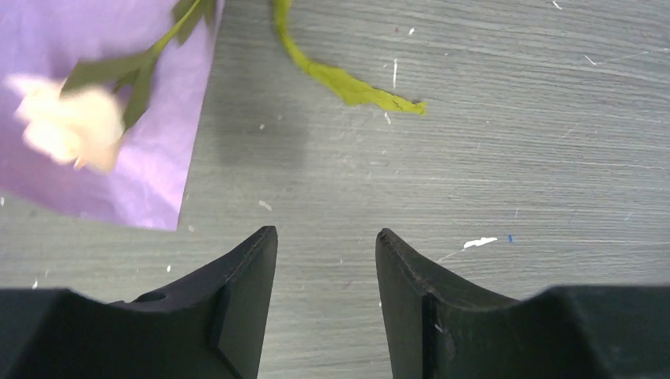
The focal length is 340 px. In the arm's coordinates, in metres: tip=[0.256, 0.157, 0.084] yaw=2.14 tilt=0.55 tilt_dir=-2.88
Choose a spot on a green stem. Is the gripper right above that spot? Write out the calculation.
Green stem: pixel (159, 46)
Where the gripper would land: (303, 181)
Error right in the image: about -0.073 m
Error up in the image: about 0.079 m
Image right, in the arm's axes = (cos(yaw), sin(yaw)) = (cos(2.14), sin(2.14)) = (-0.539, 0.842)
Image up, in the arm's axes = (-sin(yaw), cos(yaw)) = (-0.842, -0.539)
Move = error right * image right + error up * image up = -0.073 * (-0.539, 0.842) + 0.079 * (-0.842, -0.539) = (-0.027, -0.104) m
Goal = tip + move = (0.256, 0.157) + (-0.027, -0.104) = (0.229, 0.053) m
Distance to move = sqrt((-0.027)^2 + (-0.104)^2) = 0.107 m
Lined up (within 0.02 m)? 0.107 >= 0.02, so no
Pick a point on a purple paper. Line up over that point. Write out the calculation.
Purple paper: pixel (57, 31)
Where the gripper would land: (303, 181)
Error right in the image: about -0.118 m
Error up in the image: about 0.085 m
Image right, in the arm's axes = (cos(yaw), sin(yaw)) = (cos(2.14), sin(2.14)) = (-0.539, 0.842)
Image up, in the arm's axes = (-sin(yaw), cos(yaw)) = (-0.842, -0.539)
Move = error right * image right + error up * image up = -0.118 * (-0.539, 0.842) + 0.085 * (-0.842, -0.539) = (-0.008, -0.145) m
Goal = tip + move = (0.256, 0.157) + (-0.008, -0.145) = (0.248, 0.012) m
Distance to move = sqrt((-0.008)^2 + (-0.145)^2) = 0.145 m
Lined up already (within 0.02 m)? 0.145 >= 0.02, so no
